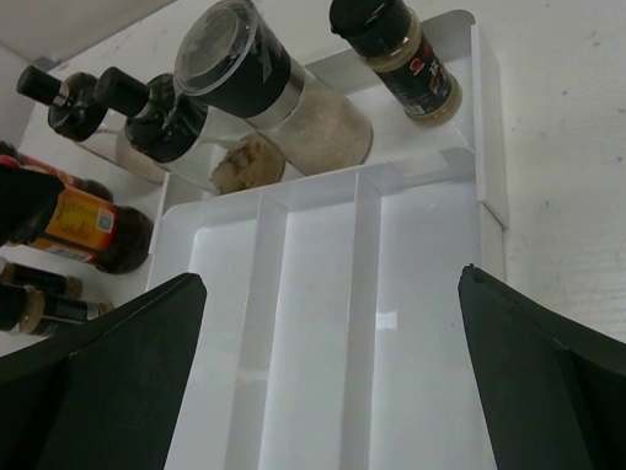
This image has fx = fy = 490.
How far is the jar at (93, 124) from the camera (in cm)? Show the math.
Real size ≈ 12.2 cm
Opposite edges: (45, 72), (143, 178)
Size in the image = sqrt((143 - 45)^2 + (178 - 72)^2) = 144 px
Depth = focal length * real size / size in the image = 490 * 12.2 / 144 = 41.5 cm
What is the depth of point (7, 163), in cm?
37.2
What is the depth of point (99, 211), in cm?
41.5
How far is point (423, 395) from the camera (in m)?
0.267
